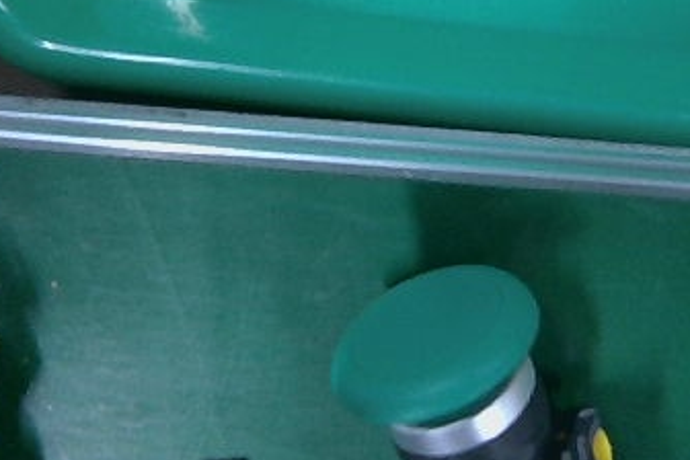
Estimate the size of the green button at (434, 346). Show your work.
True size ≈ 3.7 cm
Edge pixels: (364, 416), (507, 274)
Size in pixels = sqrt((507 - 364)^2 + (416 - 274)^2) = 202 px
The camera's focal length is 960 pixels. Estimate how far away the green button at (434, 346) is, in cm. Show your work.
Distance from the camera = focal length * true size / size in pixels = 960 * 3.7 / 202 = 17.6 cm
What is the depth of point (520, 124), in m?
0.222
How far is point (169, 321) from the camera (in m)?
0.192
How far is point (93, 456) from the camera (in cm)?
20.2
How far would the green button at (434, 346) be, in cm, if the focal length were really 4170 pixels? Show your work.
Distance from the camera = focal length * true size / size in pixels = 4170 * 3.7 / 202 = 76.4 cm
